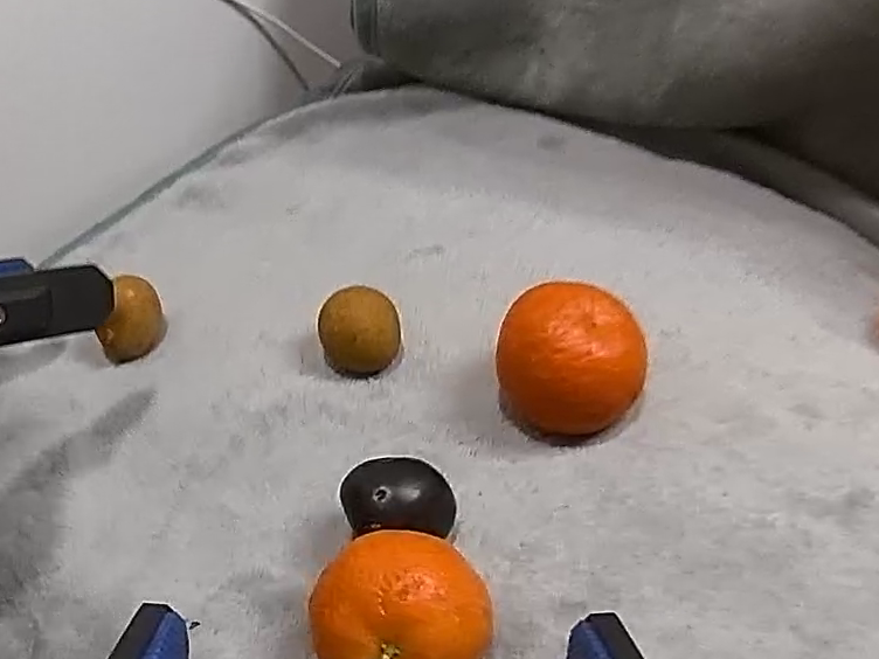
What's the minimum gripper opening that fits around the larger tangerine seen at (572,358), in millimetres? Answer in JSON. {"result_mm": 40}
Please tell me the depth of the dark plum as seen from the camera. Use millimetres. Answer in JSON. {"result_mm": 162}
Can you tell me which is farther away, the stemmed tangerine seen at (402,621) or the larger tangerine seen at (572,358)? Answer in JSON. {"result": "larger tangerine"}
